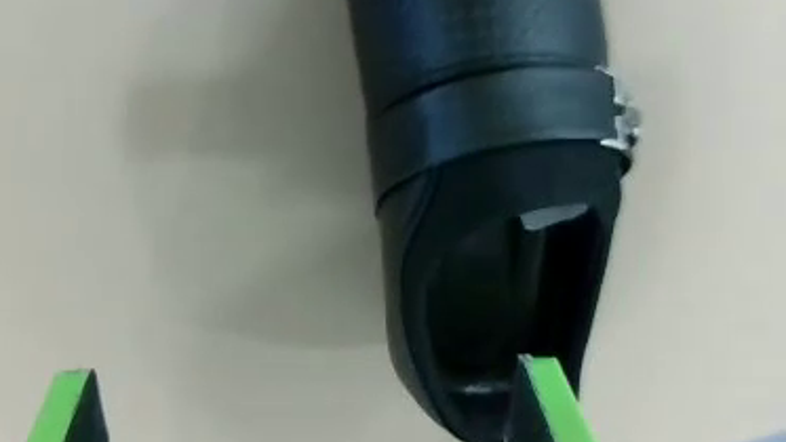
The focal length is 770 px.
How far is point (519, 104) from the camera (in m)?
0.20
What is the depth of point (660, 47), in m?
0.29
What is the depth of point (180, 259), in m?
0.30
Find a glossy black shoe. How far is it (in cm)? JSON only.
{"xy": [500, 129], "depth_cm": 19.8}
